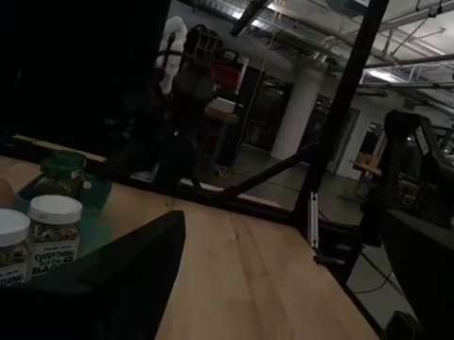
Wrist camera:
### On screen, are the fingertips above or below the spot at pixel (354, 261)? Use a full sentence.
In the photo, the fingertips are above the spot at pixel (354, 261).

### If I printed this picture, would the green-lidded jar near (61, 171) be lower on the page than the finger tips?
No.

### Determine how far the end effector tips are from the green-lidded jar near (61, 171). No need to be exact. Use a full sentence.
Measured at the fingertips, my distance to the green-lidded jar near (61, 171) is 42 centimeters.

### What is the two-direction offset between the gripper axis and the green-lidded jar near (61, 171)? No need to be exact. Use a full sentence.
In the gripper's own frame, pointing the fingers straight at the green-lidded jar near (61, 171) calls for a shift of 28 centimeters left and 8 centimeters down.

